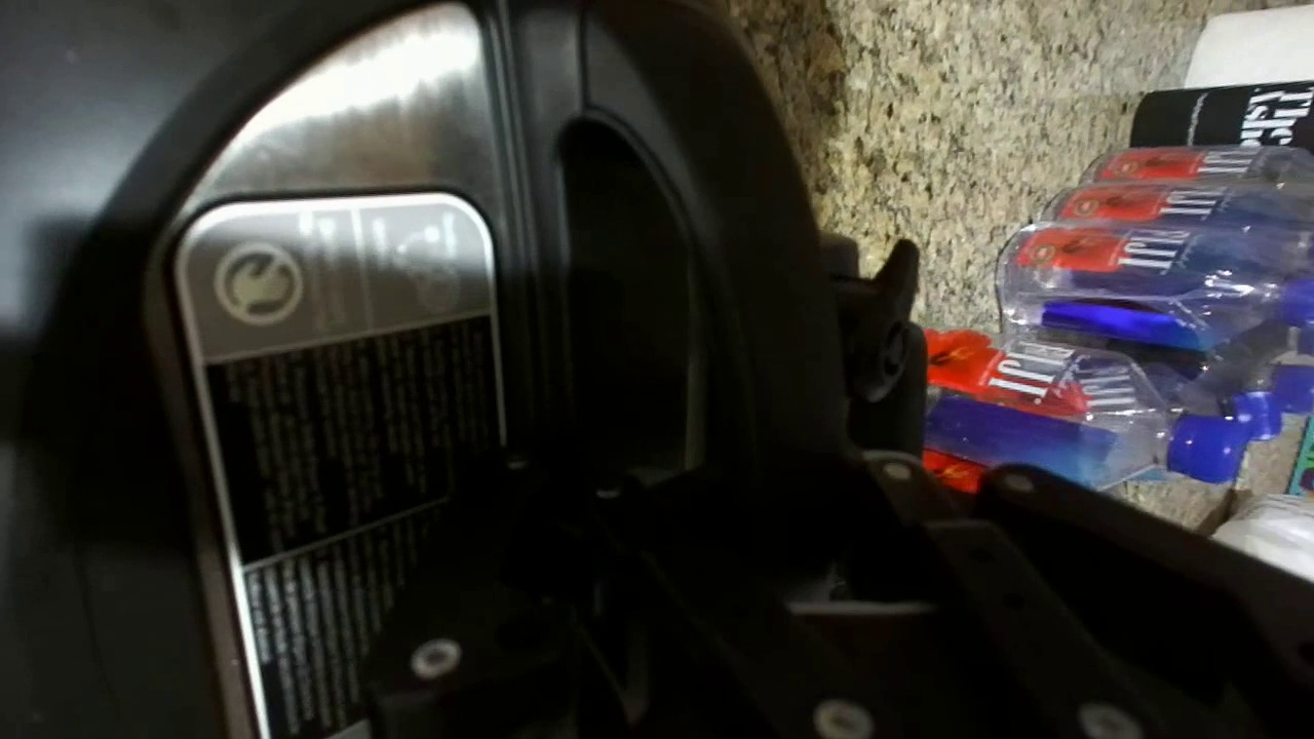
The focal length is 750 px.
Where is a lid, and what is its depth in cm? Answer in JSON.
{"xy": [1206, 448], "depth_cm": 42.4}
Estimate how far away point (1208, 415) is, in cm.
43.7
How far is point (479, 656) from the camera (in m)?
0.086
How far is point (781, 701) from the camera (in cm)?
7.2
